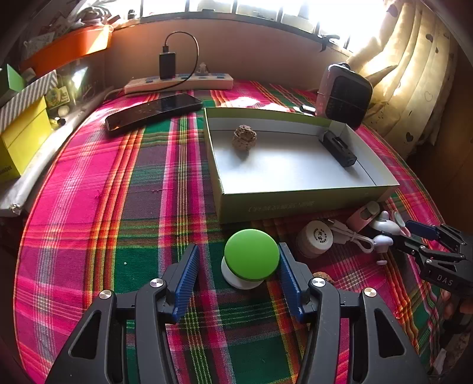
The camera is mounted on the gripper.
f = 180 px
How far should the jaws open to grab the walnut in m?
0.025
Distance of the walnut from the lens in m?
0.190
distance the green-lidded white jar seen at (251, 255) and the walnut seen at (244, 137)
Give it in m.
0.134
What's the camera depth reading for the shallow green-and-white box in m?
0.135
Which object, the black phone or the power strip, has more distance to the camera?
power strip
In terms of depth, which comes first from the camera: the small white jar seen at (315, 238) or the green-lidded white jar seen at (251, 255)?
green-lidded white jar
